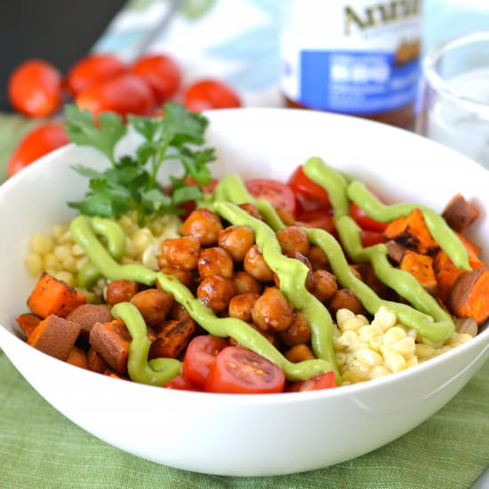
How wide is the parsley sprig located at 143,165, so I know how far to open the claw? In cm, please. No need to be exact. I'd estimate 5 centimetres.
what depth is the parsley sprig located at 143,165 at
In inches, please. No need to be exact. 18 inches or so.
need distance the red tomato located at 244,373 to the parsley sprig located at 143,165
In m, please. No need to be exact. They're about 0.14 metres apart.
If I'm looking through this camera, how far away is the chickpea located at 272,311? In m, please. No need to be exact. Roughly 0.36 metres.
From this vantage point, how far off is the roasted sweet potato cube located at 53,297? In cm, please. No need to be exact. Roughly 39 centimetres.
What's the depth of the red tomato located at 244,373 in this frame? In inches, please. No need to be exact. Its depth is about 14 inches.
